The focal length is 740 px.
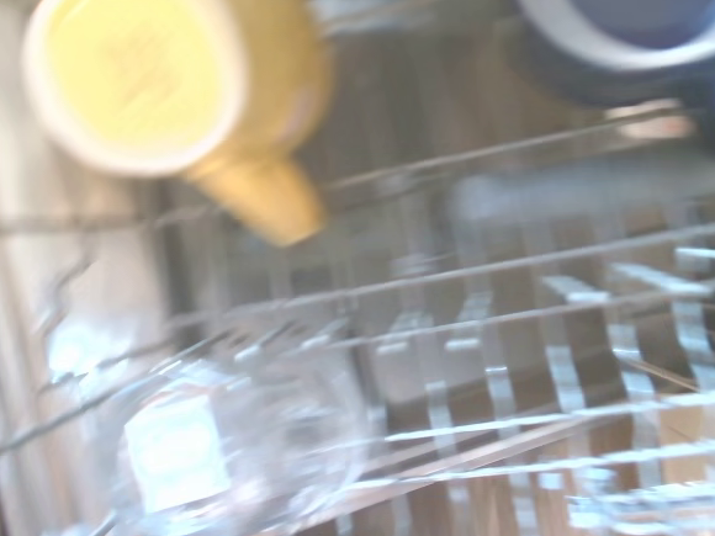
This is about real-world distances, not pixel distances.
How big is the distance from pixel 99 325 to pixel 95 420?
0.188 feet

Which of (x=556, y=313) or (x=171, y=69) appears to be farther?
(x=556, y=313)

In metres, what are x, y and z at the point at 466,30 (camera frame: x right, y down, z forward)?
(0.055, -0.120, 0.378)

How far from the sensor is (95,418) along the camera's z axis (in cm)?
44.7

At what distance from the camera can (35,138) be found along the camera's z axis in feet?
1.461

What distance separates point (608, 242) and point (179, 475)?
0.849 feet

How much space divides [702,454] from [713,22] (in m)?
0.214

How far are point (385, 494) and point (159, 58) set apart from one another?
0.820ft

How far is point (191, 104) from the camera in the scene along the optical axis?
28.0 centimetres

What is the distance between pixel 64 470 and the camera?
17.62 inches

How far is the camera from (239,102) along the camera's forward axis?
0.281 meters

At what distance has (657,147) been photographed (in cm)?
36.9

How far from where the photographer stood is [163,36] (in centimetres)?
27.4

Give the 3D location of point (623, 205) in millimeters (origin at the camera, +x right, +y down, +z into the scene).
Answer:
(133, -31, 372)

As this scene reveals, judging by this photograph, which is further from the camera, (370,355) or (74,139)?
(370,355)

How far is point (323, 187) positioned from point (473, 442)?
0.514ft

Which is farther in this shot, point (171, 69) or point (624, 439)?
point (624, 439)

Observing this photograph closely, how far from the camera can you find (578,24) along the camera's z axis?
0.858 feet

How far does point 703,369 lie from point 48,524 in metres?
0.383

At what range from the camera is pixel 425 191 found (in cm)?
37.8

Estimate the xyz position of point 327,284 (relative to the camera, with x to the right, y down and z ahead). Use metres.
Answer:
(-0.016, 0.008, 0.390)
